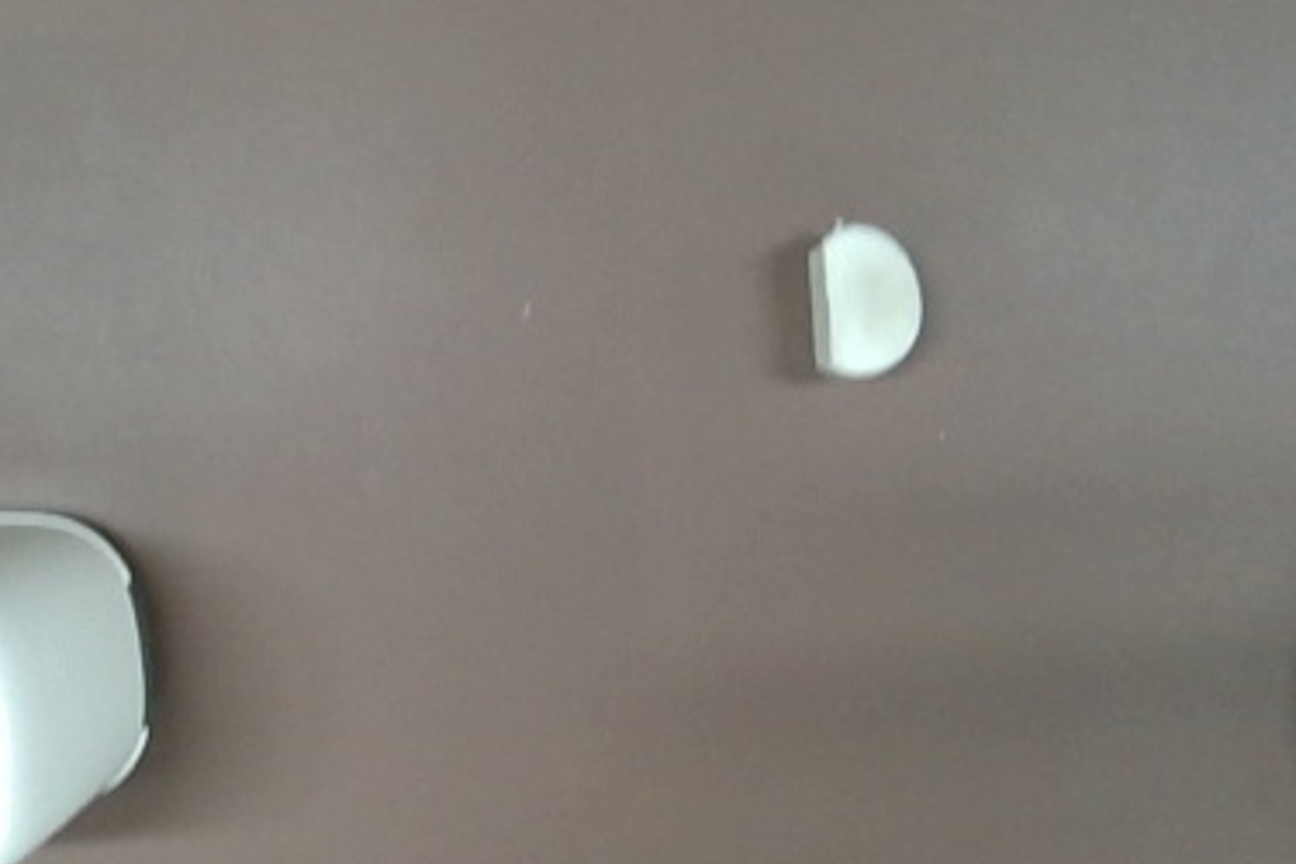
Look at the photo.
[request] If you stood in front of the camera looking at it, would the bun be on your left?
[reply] yes
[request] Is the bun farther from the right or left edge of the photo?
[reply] left
